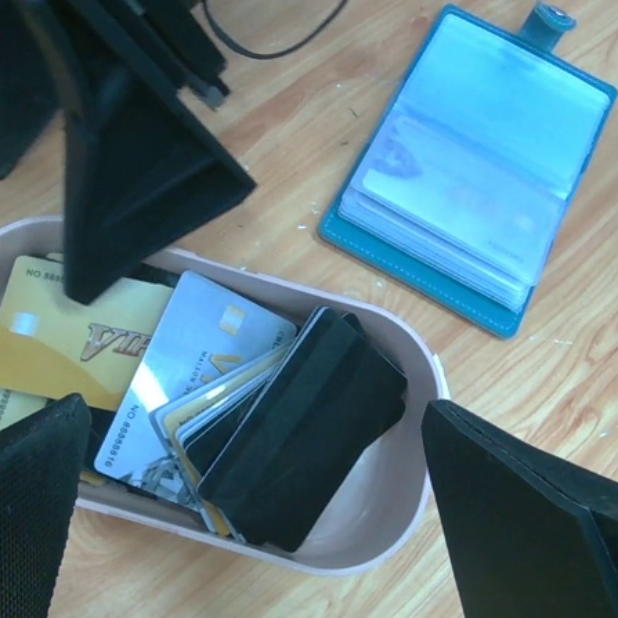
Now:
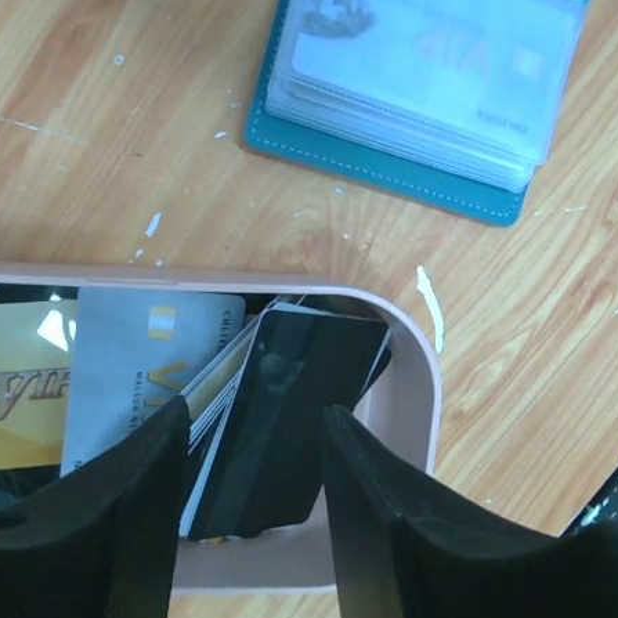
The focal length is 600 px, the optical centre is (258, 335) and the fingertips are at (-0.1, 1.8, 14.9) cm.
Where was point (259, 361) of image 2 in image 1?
[304, 356]
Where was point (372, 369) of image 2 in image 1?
[387, 417]
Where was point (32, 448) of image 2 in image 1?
[99, 392]
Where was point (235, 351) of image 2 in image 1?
[283, 349]
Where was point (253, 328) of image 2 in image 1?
[307, 327]
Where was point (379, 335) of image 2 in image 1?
[399, 384]
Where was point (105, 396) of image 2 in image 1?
[173, 363]
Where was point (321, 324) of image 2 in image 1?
[361, 345]
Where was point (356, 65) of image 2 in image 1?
[405, 193]
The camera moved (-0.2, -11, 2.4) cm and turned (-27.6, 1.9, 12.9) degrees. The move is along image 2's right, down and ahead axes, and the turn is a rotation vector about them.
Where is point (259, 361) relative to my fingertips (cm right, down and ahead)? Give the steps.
Match in image 1: (304, 356)
Lens distortion: small
With the camera's turn undone = (304, 356) rotated by (27.6, -1.9, -12.9) degrees = (256, 40)
Shift in y = 40 − 361 = -321 px
Pixels from centre = 40 − 335 = -295 px
Depth = (focal length × move down − pixels from centre × move ahead) / shift = (600 × (-11) − (-295) × 2.4) / (-321) = (-6600 − (-708)) / (-321) = -5892 / (-321) = 18.4 cm
Right of the camera = (x − centre x) × depth / focal length = (259 − 258) × 18.4 / 600 = 0.0 cm
Down from the camera = (y − centre y) × depth / focal length = (361 − 335) × 18.4 / 600 = 0.8 cm
Offset = (right, down, depth) − fingertips = (0.0, 0.8, 18.4) − (-0.1, 1.8, 14.9) = (0.1, -1.0, 3.5) cm
Is that point where the fingertips would close? no
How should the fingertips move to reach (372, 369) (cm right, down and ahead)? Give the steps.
Match in image 1: (387, 417)
Lens distortion: small
With the camera's turn undone = (387, 417) rotated by (27.6, -1.9, -12.9) degrees = (355, 90)
Shift in y = 90 − 369 = -279 px
Pixels from centre = 90 − 335 = -245 px
Depth = (focal length × move down − pixels from centre × move ahead) / shift = (600 × (-11) − (-245) × 2.4) / (-279) = (-6600 − (-588)) / (-279) = -6012 / (-279) = 21.5 cm
Right of the camera = (x − centre x) × depth / focal length = (372 − 258) × 21.5 / 600 = 4.1 cm
Down from the camera = (y − centre y) × depth / focal length = (369 − 335) × 21.5 / 600 = 1.2 cm
Offset = (right, down, depth) − fingertips = (4.1, 1.2, 21.5) − (-0.1, 1.8, 14.9) = (4.2, -0.6, 6.6) cm
Is that point where the fingertips would close? no
